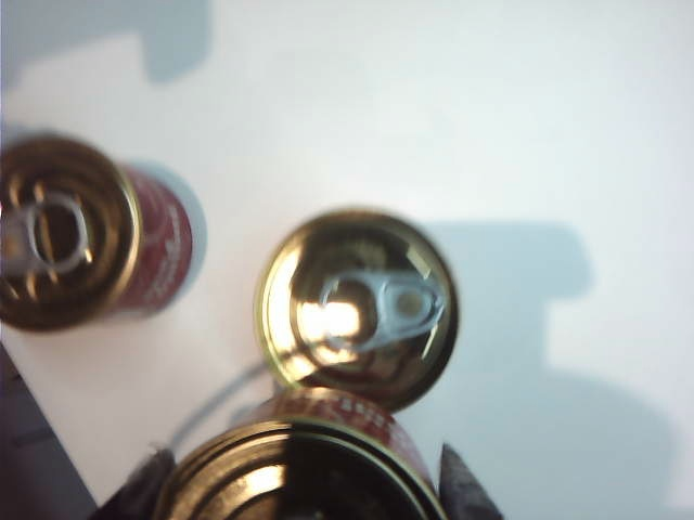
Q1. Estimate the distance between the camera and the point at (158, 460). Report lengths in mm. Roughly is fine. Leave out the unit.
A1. 88

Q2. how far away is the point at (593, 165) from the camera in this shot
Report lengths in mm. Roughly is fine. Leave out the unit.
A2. 158

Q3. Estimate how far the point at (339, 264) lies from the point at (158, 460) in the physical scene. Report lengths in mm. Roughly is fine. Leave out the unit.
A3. 62

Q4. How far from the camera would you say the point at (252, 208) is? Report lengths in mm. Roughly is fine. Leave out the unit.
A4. 168

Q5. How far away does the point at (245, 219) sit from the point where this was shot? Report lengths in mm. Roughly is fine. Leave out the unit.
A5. 168

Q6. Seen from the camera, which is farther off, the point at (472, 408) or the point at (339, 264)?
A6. point at (472, 408)

